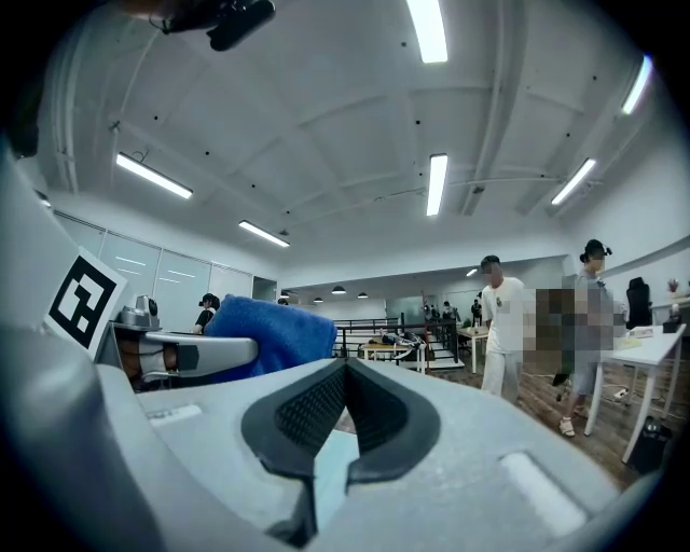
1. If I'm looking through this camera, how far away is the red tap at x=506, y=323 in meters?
Not in the image
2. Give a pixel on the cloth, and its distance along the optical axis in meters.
x=270, y=329, 0.16 meters
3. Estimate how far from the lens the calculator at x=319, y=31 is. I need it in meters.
Not in view
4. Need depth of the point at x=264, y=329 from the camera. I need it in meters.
0.16 meters
